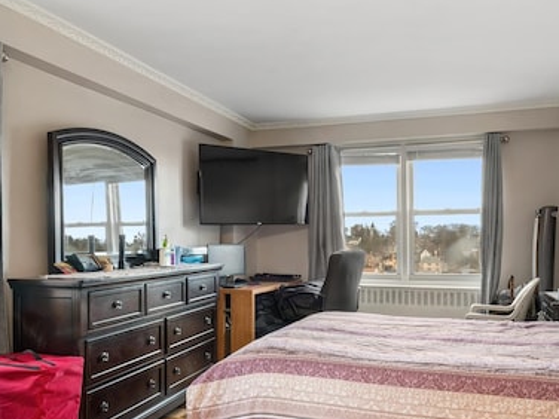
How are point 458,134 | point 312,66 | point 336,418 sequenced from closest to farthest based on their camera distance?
point 336,418
point 312,66
point 458,134

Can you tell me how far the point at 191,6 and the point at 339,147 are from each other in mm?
3036

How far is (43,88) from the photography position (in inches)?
127

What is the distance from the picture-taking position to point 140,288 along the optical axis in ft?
10.5

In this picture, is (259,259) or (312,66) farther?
(259,259)

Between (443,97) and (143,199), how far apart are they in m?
2.83

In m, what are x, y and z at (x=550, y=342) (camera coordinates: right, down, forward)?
(1.46, 0.72, 2.57)

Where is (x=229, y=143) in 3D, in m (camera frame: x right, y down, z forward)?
(-0.53, -0.72, 5.55)

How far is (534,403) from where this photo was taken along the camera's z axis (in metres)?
1.90

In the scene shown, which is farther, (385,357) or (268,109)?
(268,109)

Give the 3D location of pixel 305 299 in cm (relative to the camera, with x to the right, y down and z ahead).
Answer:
(26, 88, 483)

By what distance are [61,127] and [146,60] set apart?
32.2 inches

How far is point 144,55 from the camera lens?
367cm

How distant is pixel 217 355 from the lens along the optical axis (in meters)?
4.35

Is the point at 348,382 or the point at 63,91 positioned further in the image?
the point at 63,91

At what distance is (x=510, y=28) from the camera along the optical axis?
308 cm

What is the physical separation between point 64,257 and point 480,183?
13.1ft

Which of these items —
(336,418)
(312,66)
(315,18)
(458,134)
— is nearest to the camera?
(336,418)

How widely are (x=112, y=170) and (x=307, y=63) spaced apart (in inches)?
64.2

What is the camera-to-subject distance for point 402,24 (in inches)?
120

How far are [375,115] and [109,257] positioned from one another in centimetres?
310

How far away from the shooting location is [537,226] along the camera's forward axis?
4.72 m

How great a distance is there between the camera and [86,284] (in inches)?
107
